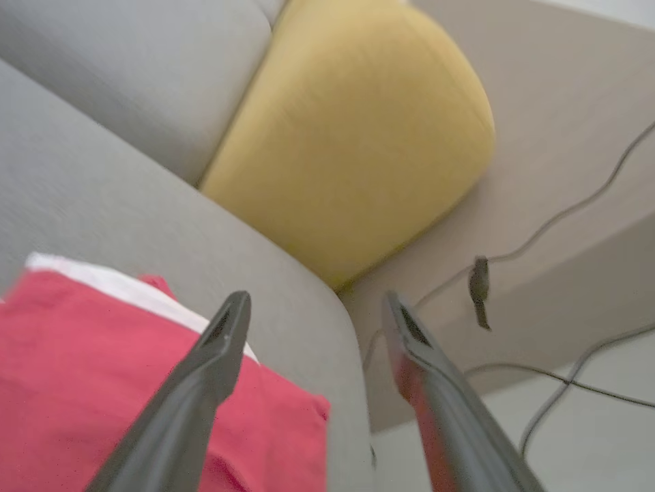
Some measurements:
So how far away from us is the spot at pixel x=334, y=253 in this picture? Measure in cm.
60.8 centimetres
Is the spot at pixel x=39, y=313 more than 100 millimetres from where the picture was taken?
yes
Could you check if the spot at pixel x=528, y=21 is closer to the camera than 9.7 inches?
no
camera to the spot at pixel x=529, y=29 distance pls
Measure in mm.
597 millimetres
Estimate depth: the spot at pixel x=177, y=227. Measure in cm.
34.2 centimetres
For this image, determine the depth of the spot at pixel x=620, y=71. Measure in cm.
43.0 centimetres
